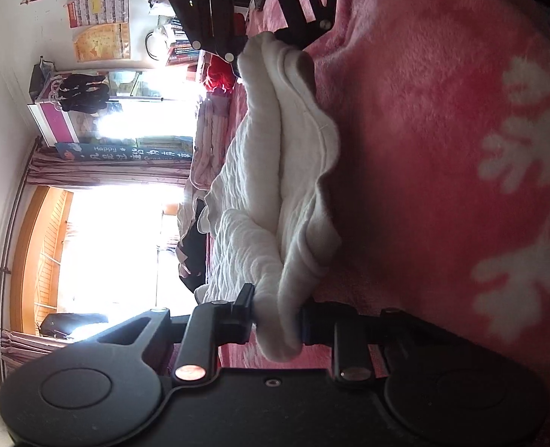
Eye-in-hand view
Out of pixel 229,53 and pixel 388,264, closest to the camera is pixel 388,264.
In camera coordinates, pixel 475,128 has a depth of 0.08 metres.
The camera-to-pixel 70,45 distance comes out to 1.33 metres.
